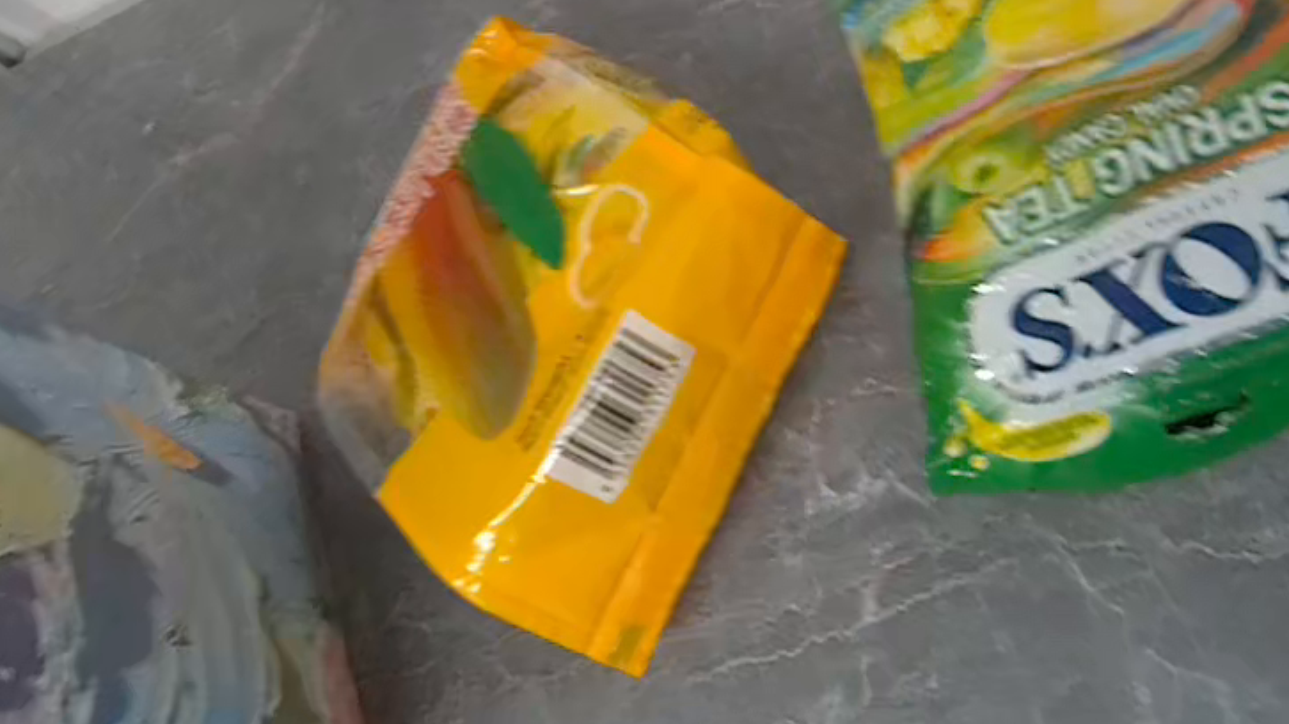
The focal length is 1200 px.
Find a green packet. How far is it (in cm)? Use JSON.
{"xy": [1220, 204], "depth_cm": 26.9}
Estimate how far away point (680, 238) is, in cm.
31.7
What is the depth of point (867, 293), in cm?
35.1
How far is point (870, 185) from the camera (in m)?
0.365
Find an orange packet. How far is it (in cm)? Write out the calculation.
Location: (592, 286)
Opposite edges: (445, 577), (678, 100)
Span in pixels = √((678 − 445)² + (577 − 100)²) = 531 px
True span ≈ 14.3 cm
Depth = focal length × true span / span in pixels = 1200 × 14.3 / 531 = 32.3 cm
